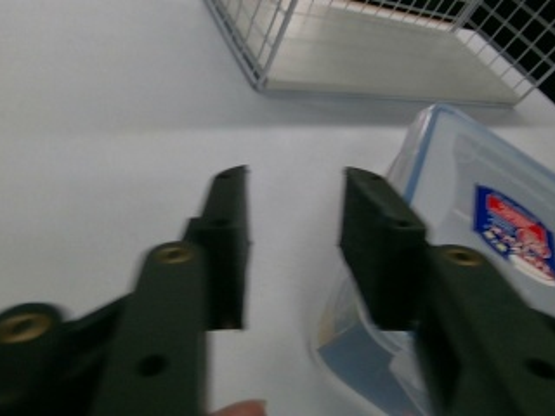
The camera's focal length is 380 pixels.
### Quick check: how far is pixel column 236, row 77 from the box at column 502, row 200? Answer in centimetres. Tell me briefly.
Around 21.6 cm, point to point.

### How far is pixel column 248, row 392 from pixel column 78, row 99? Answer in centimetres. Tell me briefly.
Around 20.3 cm, point to point.

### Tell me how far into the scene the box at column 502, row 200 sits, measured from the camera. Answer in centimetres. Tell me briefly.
21.2 cm or so.

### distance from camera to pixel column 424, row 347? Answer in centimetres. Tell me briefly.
Close to 7.7 cm.

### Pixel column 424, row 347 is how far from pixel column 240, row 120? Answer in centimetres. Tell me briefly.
Best guess: 23.2 cm.

